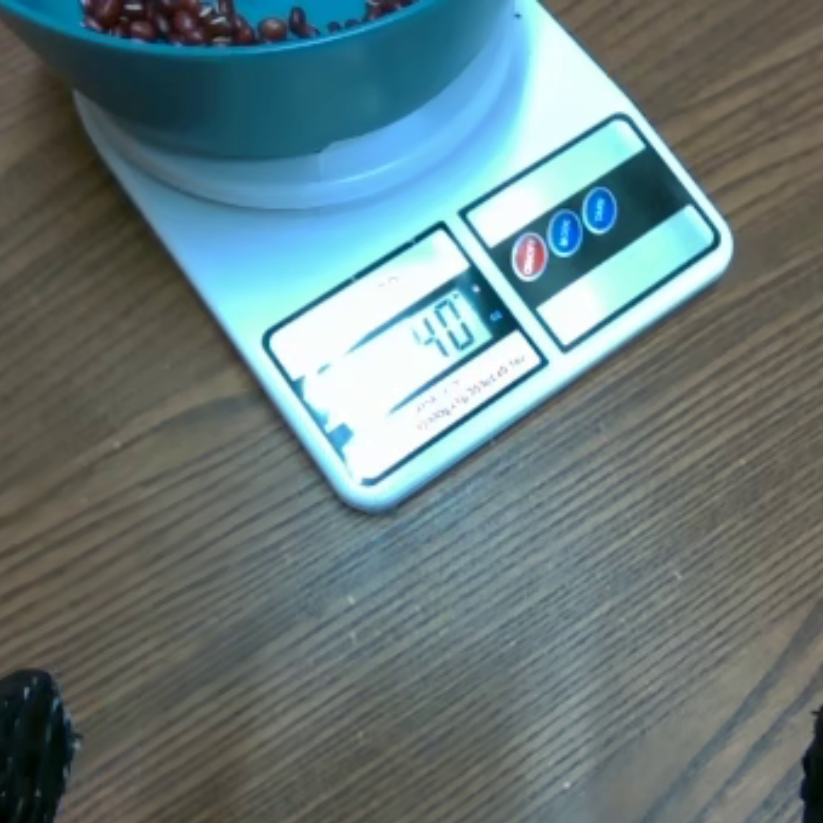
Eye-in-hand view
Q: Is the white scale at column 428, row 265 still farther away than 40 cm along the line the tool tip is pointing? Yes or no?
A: no
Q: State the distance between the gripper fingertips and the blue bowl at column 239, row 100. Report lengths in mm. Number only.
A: 151
